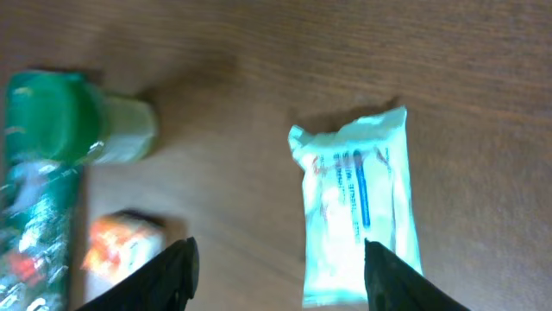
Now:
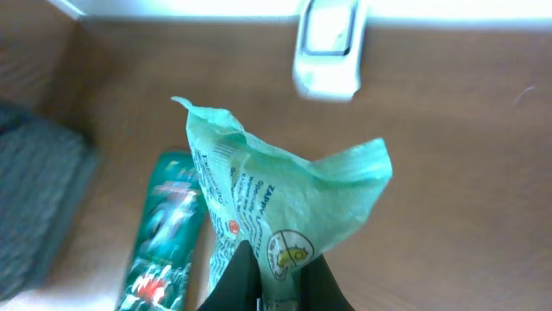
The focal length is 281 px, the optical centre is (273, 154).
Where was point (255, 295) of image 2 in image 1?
on the gripper
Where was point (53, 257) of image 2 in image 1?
out of view
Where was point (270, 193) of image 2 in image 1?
moved
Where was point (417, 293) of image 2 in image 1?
hidden
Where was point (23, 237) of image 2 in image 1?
out of view
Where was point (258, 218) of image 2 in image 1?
moved
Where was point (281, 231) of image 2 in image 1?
moved
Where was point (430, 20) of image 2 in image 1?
out of view
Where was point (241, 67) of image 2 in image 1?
out of view
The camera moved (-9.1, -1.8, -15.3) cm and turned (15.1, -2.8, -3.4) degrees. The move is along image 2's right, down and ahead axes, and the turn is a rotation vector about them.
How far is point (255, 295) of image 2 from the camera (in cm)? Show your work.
Match in image 1: it moves with the camera, so can't triangulate
Depth by eye ~ 6.0 cm
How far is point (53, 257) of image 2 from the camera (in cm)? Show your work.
Match in image 1: out of view, so can't triangulate
Depth by eye ~ 57.1 cm
